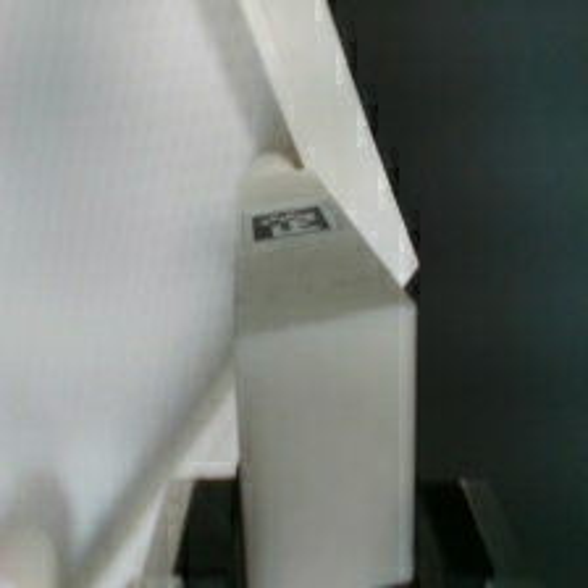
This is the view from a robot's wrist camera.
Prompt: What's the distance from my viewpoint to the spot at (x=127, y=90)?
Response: 18.6 centimetres

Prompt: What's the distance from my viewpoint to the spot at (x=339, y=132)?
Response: 17.5 centimetres

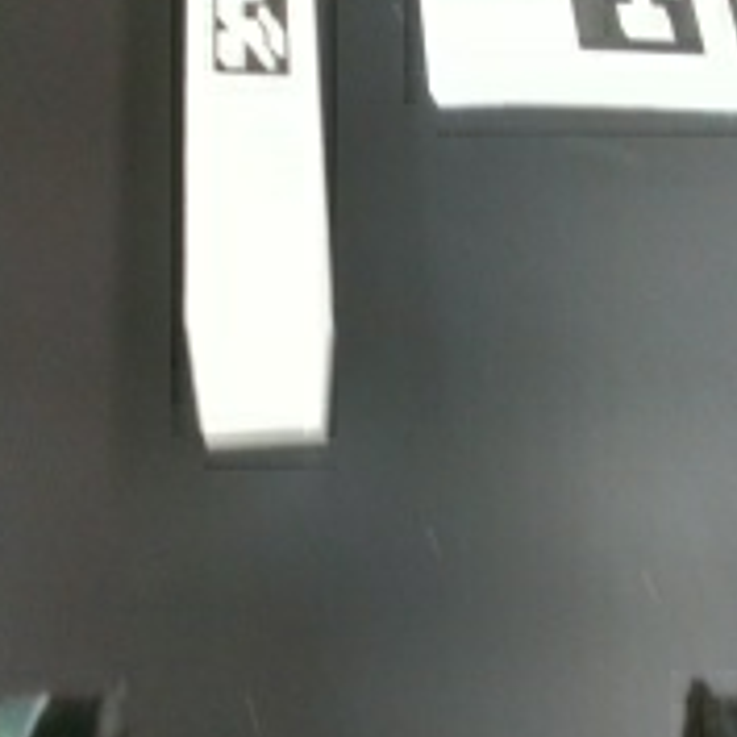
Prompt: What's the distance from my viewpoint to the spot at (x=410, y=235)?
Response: 19.5 centimetres

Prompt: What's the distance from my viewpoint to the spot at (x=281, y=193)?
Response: 15.6 centimetres

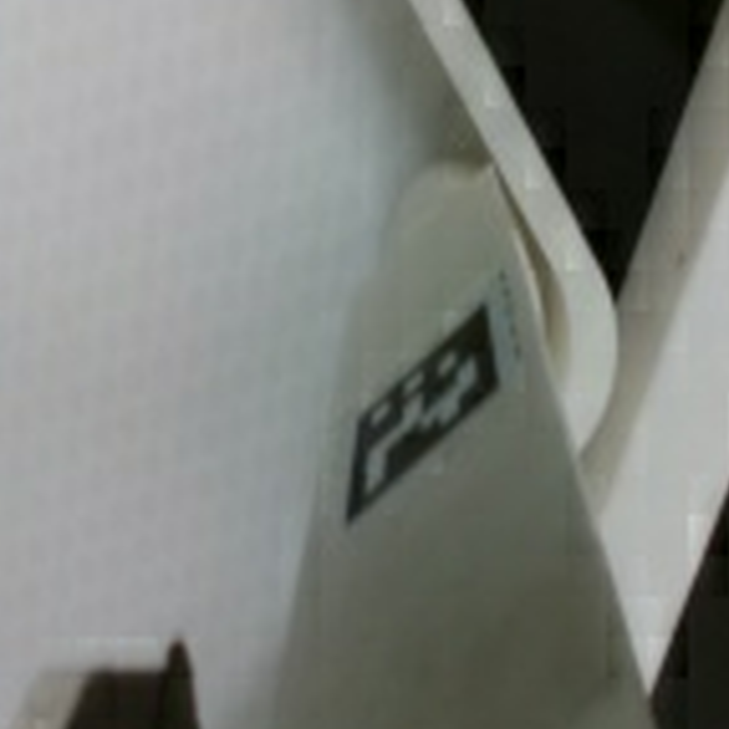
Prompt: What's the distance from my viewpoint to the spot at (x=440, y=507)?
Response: 7.9 centimetres

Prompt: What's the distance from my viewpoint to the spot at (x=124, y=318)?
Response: 18.5 centimetres

